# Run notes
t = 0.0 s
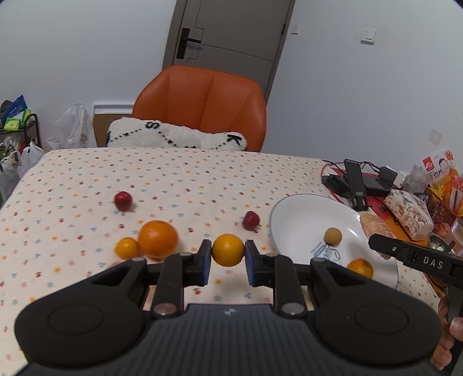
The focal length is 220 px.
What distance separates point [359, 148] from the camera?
Approximately 95.2cm.

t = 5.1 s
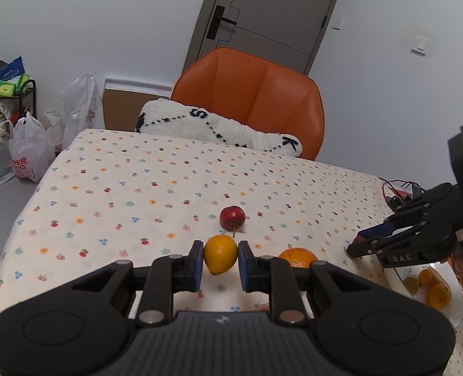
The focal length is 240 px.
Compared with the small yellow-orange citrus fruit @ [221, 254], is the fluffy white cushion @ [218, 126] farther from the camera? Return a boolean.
True

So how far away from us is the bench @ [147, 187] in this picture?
Around 26.2cm.

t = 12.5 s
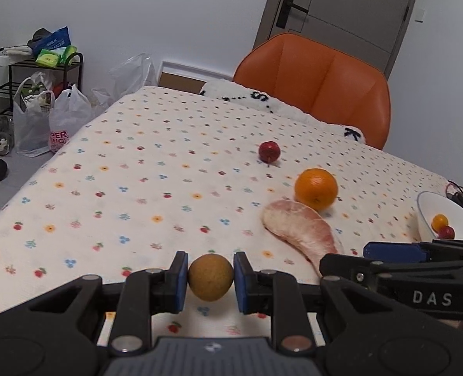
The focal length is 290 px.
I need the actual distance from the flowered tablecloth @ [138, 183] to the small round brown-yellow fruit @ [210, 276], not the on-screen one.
Around 13.9cm, point to point.

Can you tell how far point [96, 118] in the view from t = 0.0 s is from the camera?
About 128.7cm from the camera.

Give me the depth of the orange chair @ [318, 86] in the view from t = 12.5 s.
82.4cm.

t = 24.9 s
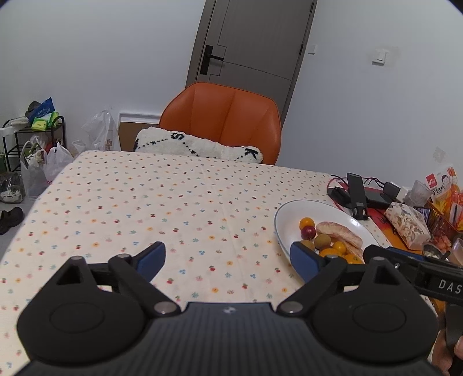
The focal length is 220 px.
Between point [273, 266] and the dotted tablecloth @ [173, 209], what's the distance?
I'd say 17.7cm.

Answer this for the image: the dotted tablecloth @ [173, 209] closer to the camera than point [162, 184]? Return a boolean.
True

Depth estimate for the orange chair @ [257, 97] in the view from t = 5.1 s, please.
74.0cm or so.

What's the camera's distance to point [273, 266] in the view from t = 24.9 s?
I'd estimate 28.3cm.

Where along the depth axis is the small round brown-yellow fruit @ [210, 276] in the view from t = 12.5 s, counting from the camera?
Looks like 13.5cm.

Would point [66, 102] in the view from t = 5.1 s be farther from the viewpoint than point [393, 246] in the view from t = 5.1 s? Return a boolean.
True

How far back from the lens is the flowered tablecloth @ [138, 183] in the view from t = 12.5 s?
The camera is 24.5cm from the flowered tablecloth @ [138, 183] in the view from t = 12.5 s.

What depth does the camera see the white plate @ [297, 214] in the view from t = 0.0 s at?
Maybe 31.5cm.

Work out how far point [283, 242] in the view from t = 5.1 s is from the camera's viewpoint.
That's 26.0cm.

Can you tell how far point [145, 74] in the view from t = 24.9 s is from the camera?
135.4cm, roughly.

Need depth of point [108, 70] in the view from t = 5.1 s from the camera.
Its depth is about 124.3cm.

